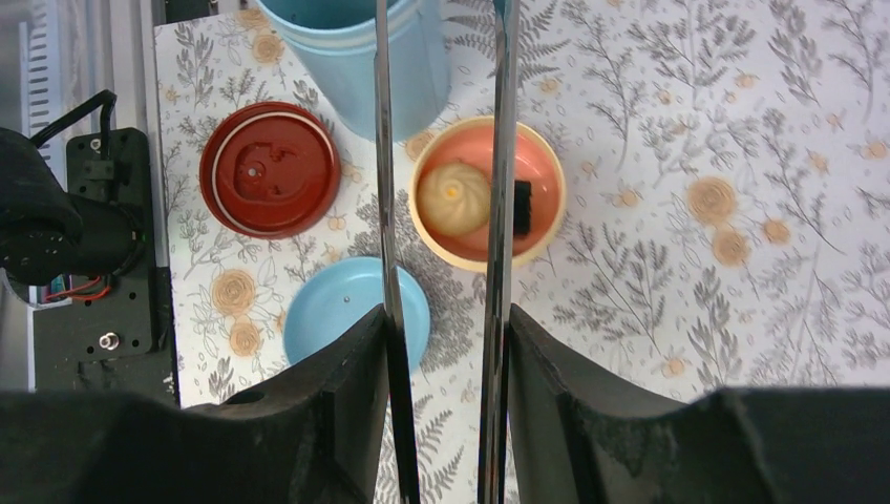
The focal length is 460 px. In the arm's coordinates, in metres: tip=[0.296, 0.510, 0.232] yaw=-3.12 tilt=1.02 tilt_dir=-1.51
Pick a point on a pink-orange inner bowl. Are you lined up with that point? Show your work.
Pink-orange inner bowl: at (468, 147)
Going straight down, the gripper lands at: (466, 318)
Error right in the picture ~ 0.003 m
Error up in the picture ~ 0.136 m
Picture right, in the arm's axes = (cos(yaw), sin(yaw)) = (cos(-3.12), sin(-3.12)) = (-1.000, -0.022)
Picture up, in the arm's axes = (-sin(yaw), cos(yaw)) = (0.022, -1.000)
Move = error right * picture right + error up * picture up = 0.003 * (-1.000, -0.022) + 0.136 * (0.022, -1.000) = (0.000, -0.136) m
New position = tip + move = (0.296, 0.510) + (0.000, -0.136) = (0.296, 0.374) m
Distance to move = sqrt(0.000**2 + (-0.136)**2) = 0.136 m
Lined up (within 0.02 m)? 0.136 >= 0.02, so no
